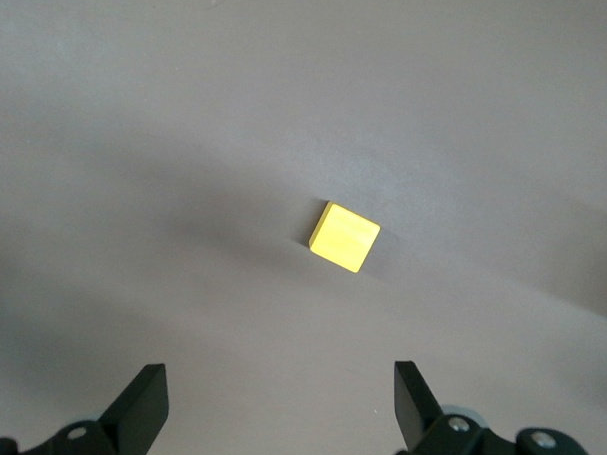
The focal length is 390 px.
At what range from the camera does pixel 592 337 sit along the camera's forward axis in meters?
0.409

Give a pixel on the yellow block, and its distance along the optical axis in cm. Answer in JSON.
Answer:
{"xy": [345, 238], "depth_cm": 34.8}

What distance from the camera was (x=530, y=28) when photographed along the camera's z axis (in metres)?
0.374

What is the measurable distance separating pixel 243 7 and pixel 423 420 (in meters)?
0.384

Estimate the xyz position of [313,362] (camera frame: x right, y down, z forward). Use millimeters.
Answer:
(11, 144, 410)

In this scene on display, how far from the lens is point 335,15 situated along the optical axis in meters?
0.372

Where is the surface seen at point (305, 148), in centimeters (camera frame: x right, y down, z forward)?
(0.2, -7.9, 38.6)

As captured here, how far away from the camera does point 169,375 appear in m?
0.411

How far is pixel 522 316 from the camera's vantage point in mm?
406

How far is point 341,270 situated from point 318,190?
86 mm

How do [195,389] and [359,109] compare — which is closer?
[359,109]

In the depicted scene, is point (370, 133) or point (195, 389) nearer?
point (370, 133)

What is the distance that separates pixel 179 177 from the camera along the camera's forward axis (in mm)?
388

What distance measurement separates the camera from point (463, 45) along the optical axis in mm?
375

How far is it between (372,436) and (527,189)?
1.018 ft

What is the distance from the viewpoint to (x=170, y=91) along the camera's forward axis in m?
0.379

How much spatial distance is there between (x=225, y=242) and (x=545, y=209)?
330 mm
